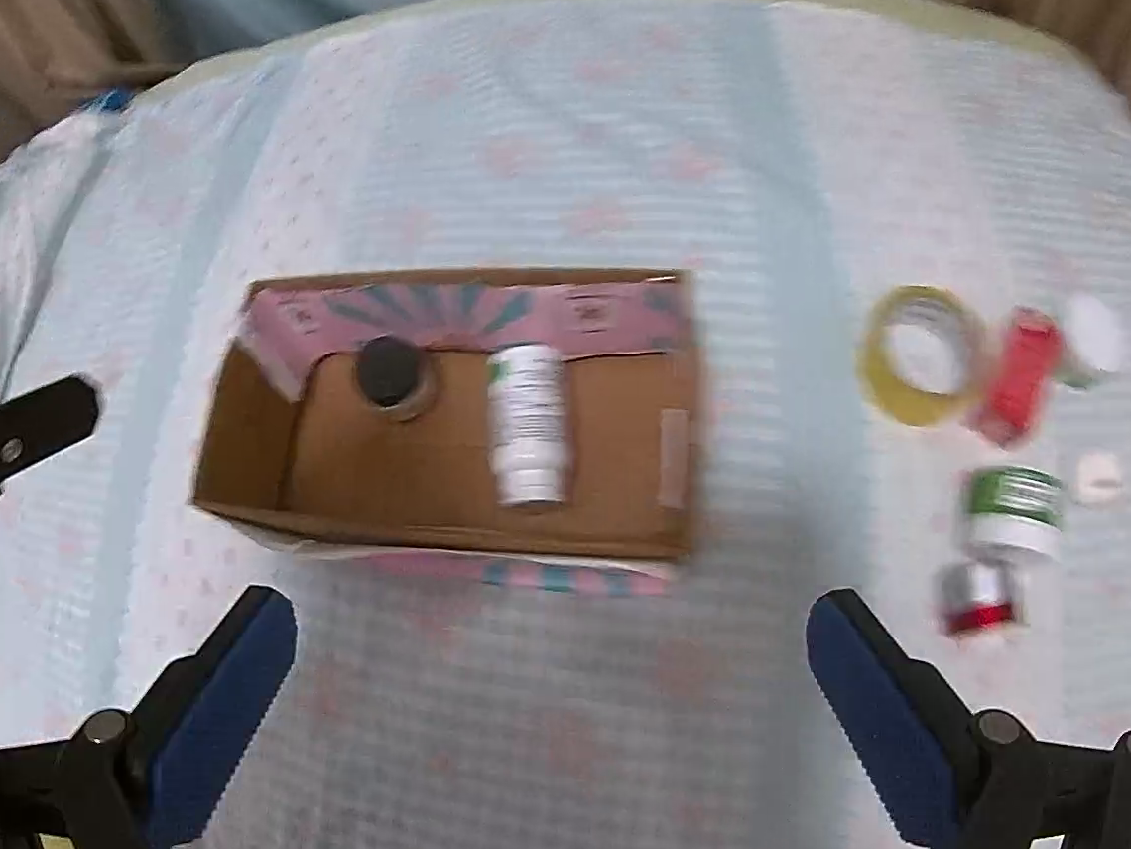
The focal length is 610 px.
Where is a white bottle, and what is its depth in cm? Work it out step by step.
Position in the image: (531, 429)
Edge pixels: (525, 345), (532, 504)
Size in pixels = √((532 - 525)² + (504 - 345)²) = 159 px
Real size ≈ 10.7 cm
Depth = focal length · real size / size in pixels = 610 · 10.7 / 159 = 41.1 cm
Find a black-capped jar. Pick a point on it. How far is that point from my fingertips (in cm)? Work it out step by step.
Where the fingertips would meet: at (550, 582), depth ≈ 12.9 cm
Black-capped jar: at (392, 371), depth ≈ 42.4 cm
Ahead = object depth - fingertip depth = 42.4 - 12.9 = 29.5 cm
Right of the fingertips ≈ -11.0 cm
Down from the fingertips ≈ -6.7 cm
Straight-line distance = √(ahead² + right² + down²) = √(29.5² + (-11.0)² + (-6.7)²) = 32.2 cm
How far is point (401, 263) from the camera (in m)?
0.51
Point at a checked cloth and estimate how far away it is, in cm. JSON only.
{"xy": [546, 786], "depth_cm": 34.0}
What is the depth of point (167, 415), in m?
0.50
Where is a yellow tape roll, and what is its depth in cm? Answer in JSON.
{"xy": [923, 356], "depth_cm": 39.5}
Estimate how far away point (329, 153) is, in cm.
58.3
